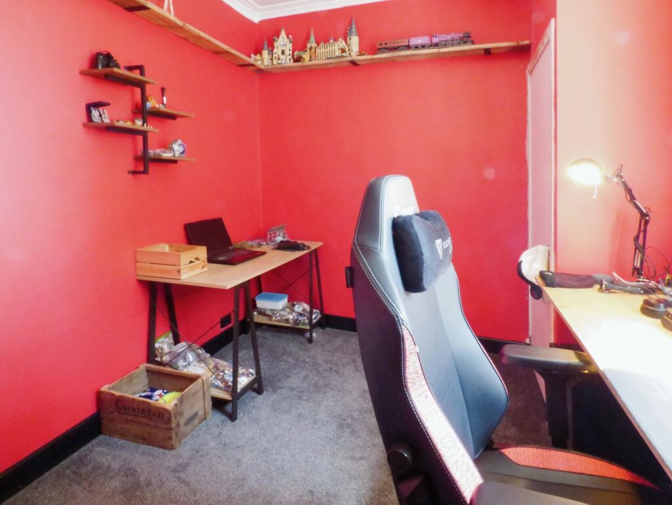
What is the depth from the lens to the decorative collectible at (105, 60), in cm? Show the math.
Opposite edges: (93, 63), (119, 63)
Physical size parallel to the image plane ≈ 12.7 cm
Apparent size = 119 − 93 = 26 px
Focal length ≈ 390 px
Distance = focal length × physical size ÷ apparent size = 390 × 12.7 ÷ 26 = 190.5 cm
